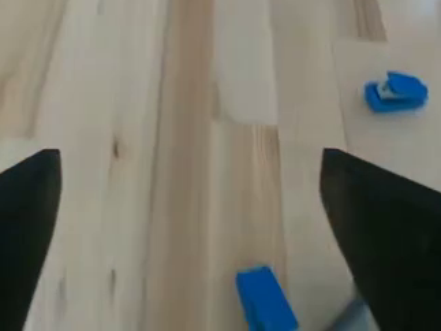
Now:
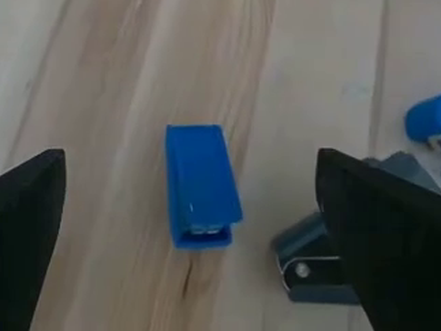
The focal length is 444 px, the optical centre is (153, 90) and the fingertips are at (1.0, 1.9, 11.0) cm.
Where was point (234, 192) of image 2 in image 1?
[291, 310]
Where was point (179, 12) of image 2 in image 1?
[222, 192]
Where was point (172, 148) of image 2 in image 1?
[244, 289]
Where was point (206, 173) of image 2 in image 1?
[270, 301]
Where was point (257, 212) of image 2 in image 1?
[304, 318]
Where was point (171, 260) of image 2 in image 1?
out of view
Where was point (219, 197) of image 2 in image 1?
[282, 316]
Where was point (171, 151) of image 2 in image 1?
[243, 292]
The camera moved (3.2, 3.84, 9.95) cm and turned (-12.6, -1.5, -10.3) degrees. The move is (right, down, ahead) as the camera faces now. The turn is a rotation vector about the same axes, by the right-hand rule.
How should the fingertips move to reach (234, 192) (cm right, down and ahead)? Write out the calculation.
Match in image 1: (291, 310)
Lens distortion: small, but there's too little parallax to triangulate reliably
Depth by eye ≈ 12.5 cm
Right of the camera = (x - centre x) × depth / focal length = (234 - 153) × 12.5 / 444 = 2.3 cm
Down from the camera = (y - centre y) × depth / focal length = (192 - 90) × 12.5 / 444 = 2.9 cm
Offset = (right, down, depth) - fingertips = (2.3, 2.9, 12.5) - (1.0, 1.9, 11.0) = (1.3, 1.0, 1.5) cm
Between the fingers? maybe
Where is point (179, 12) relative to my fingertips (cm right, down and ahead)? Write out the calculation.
Match in image 1: (222, 192)
Lens distortion: small
Without the rotation = (222, 192) rotated by (12.6, 1.5, 10.3) degrees = (222, 105)
Disparity in y = 105 - 12 = 93 px
Pixels from centre = 105 - 90 = 15 px
Depth = (focal length × move down - pixels from centre × move ahead) / disparity = (444 × 3.84 - 15 × 9.95) / 93 = (1704.96 - 149.25) / 93 = 1555.71 / 93 = 16.7 cm
Right of the camera = (x - centre x) × depth / focal length = (179 - 153) × 16.7 / 444 = 1.0 cm
Down from the camera = (y - centre y) × depth / focal length = (12 - 90) × 16.7 / 444 = -2.9 cm
Offset = (right, down, depth) - fingertips = (1.0, -2.9, 16.7) - (1.0, 1.9, 11.0) = (0.0, -4.8, 5.7) cm
Between the fingers? no
